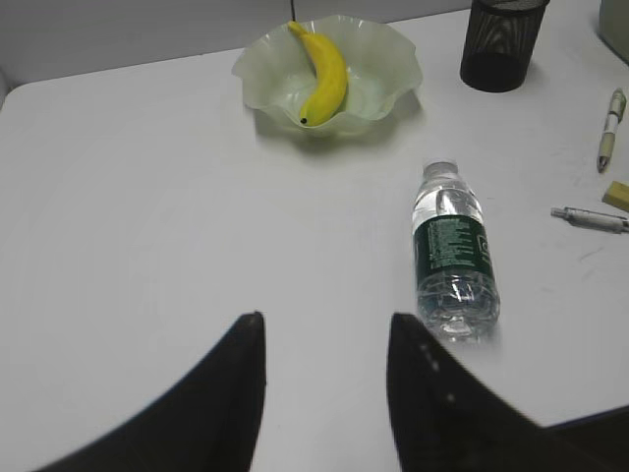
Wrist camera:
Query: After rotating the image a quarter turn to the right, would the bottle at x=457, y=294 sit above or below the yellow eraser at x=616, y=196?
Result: above
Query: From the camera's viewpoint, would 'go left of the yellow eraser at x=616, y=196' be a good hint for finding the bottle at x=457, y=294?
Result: yes
